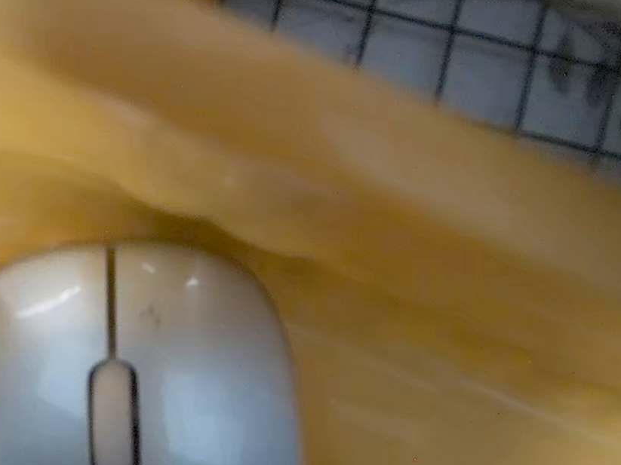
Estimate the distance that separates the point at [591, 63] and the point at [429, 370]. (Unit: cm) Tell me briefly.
Roughly 5.6 cm.
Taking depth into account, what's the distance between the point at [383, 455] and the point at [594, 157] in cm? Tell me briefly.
About 6.1 cm apart.
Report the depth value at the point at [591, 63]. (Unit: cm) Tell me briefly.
Roughly 10.6 cm from the viewpoint.
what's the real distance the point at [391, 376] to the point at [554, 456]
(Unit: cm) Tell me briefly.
About 3.4 cm.
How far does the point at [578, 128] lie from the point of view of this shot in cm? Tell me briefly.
I'd say 10.8 cm.
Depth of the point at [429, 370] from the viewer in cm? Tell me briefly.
I'd say 10.2 cm.
